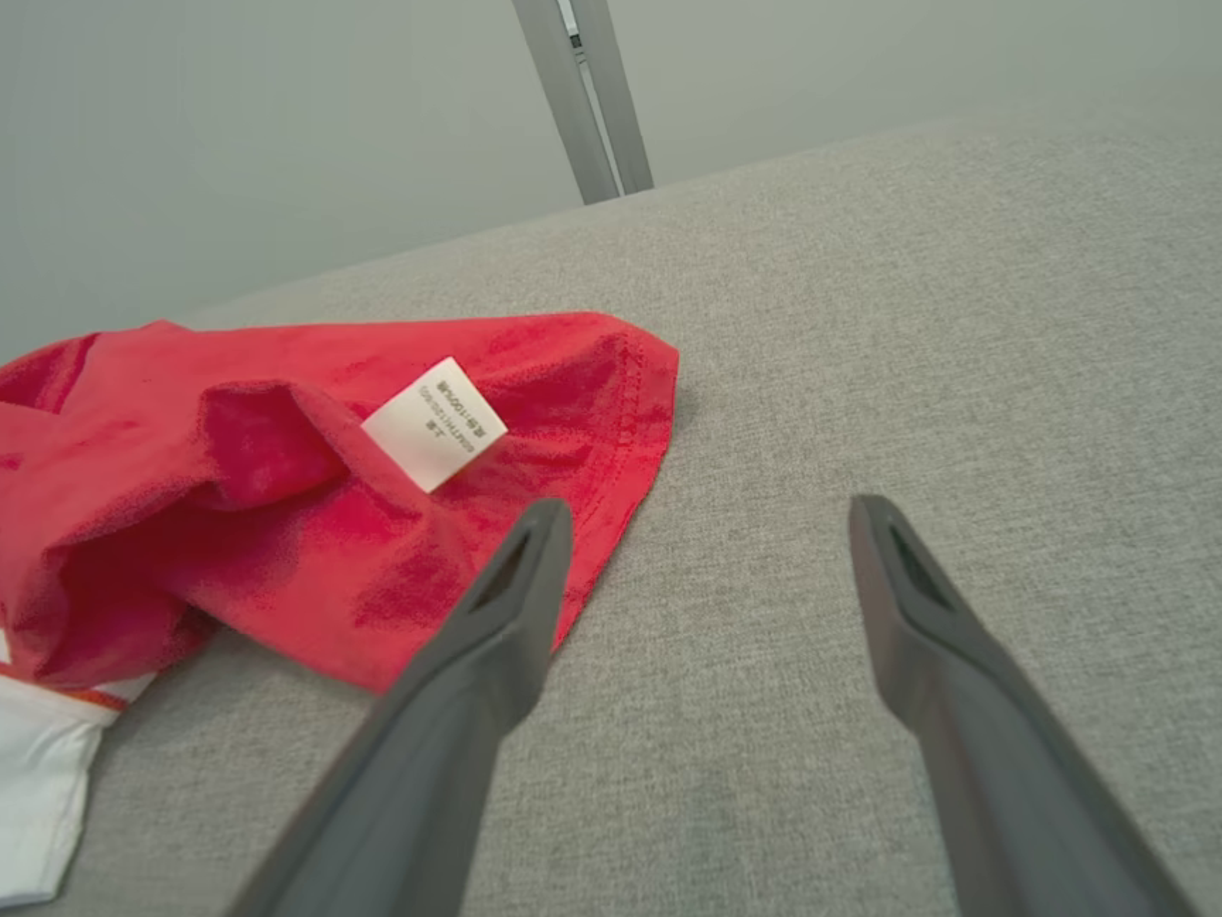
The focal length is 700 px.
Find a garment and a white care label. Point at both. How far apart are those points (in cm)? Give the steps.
Garment: pixel (146, 487), depth ~ 16.0 cm
White care label: pixel (434, 426), depth ~ 18.8 cm
Difference across the image ~ 6.1 cm
Depth difference = 18.8 - 16.0 = 2.8 cm
Straight-line distance = sqrt(difference across the image**2 + depth difference**2) = sqrt(6.1**2 + 2.8**2) = 6.7 cm
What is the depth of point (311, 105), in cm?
62.8
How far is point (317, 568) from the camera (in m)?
0.182
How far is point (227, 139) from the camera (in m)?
0.641
